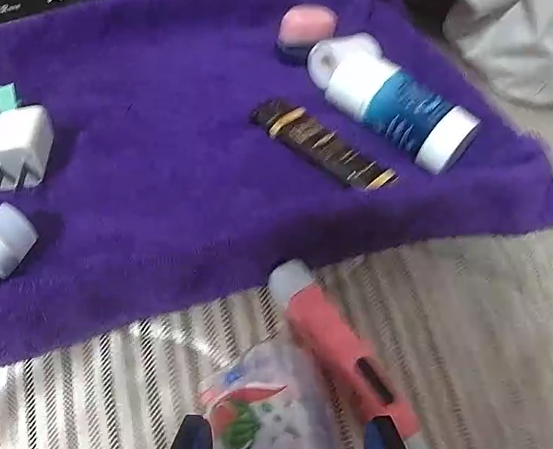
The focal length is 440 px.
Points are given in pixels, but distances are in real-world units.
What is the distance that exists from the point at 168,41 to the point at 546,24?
0.842 feet

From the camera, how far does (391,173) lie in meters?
0.204

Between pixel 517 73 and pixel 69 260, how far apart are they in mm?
322

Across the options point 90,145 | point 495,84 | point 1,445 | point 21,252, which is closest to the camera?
point 1,445

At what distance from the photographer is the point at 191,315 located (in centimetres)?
16.1

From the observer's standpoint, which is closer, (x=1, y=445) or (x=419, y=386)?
(x=1, y=445)

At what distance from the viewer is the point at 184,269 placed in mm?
144

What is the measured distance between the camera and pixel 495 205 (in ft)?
0.623

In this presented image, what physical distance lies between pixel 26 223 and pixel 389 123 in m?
0.172

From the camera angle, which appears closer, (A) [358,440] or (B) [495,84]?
(A) [358,440]

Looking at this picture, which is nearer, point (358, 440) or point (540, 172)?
point (358, 440)

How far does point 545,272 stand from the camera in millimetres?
201

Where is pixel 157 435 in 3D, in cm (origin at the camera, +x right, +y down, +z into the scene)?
(-4.1, 7.0, 13.2)

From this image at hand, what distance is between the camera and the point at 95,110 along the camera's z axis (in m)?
0.223

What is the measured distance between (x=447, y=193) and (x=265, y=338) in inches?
3.75

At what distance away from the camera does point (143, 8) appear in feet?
0.841

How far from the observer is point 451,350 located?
0.545 ft

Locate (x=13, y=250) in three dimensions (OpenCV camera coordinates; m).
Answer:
(-0.101, 0.005, 0.148)

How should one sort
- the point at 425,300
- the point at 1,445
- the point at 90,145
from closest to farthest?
1. the point at 1,445
2. the point at 425,300
3. the point at 90,145

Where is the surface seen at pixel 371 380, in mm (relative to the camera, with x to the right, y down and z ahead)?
(32, 52, 139)

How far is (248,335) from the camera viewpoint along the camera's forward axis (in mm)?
160

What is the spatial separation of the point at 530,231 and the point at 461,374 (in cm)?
10.2

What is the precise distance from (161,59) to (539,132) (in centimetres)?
27.1
